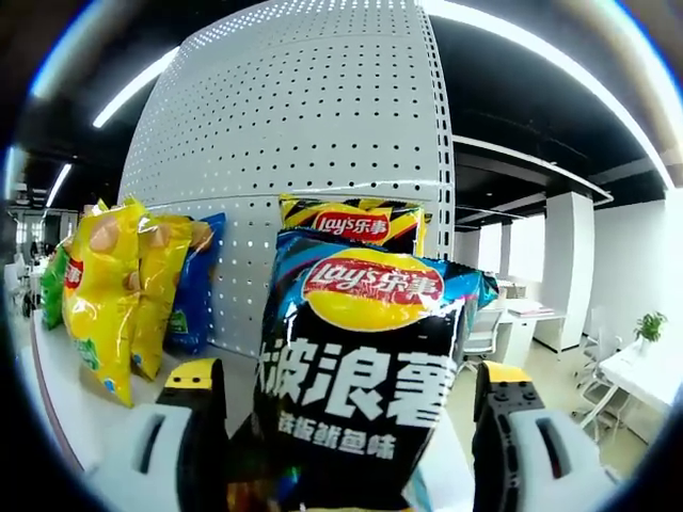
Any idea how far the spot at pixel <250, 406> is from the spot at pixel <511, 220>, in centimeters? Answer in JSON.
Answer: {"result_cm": 597.5}
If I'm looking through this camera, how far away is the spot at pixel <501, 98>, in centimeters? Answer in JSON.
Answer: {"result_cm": 151.4}
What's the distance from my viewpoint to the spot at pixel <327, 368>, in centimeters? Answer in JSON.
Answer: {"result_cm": 7.0}
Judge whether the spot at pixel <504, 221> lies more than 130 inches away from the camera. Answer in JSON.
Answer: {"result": true}
